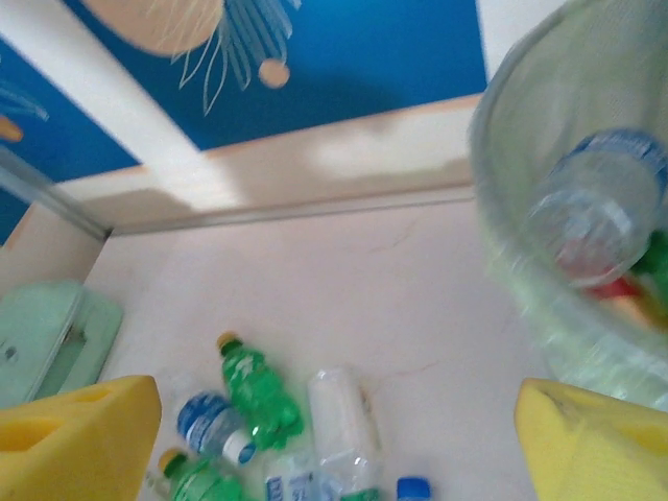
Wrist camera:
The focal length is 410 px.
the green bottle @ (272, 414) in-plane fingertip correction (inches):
3 left, then 11 down
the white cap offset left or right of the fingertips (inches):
4 left
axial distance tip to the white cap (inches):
9
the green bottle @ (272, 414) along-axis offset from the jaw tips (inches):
9
